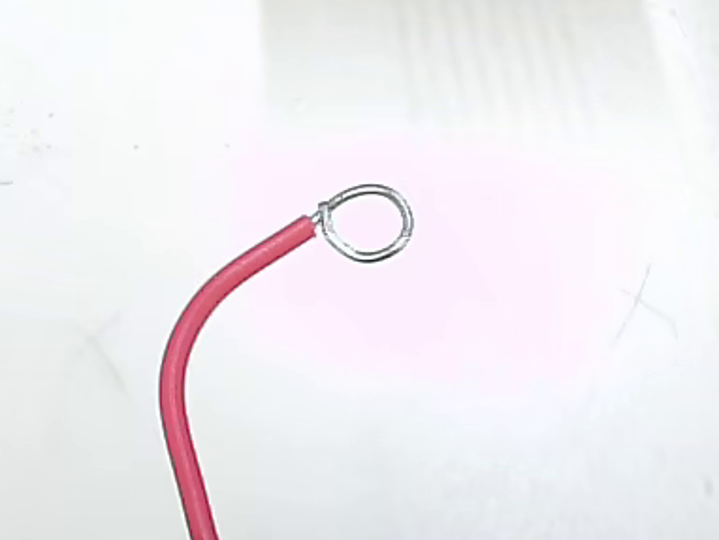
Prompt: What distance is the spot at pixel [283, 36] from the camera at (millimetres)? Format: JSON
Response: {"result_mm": 288}

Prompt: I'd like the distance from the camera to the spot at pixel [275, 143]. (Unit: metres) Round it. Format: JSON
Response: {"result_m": 0.28}

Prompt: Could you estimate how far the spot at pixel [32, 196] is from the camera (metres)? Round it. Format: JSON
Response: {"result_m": 0.27}

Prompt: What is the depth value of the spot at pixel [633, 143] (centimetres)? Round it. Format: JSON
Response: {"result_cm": 28}

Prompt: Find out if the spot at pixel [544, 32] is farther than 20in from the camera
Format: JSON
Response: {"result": false}

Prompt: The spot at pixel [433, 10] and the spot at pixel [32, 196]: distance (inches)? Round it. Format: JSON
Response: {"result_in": 4}

